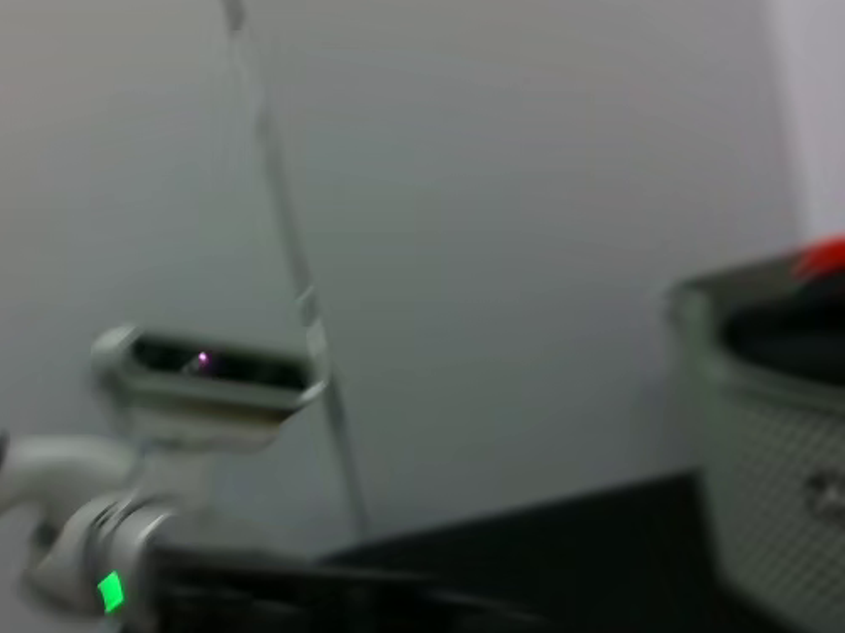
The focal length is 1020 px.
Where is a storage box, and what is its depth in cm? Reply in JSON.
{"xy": [780, 431], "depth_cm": 50.8}
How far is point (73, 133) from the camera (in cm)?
70.2
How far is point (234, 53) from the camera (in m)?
0.705
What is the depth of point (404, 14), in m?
0.716
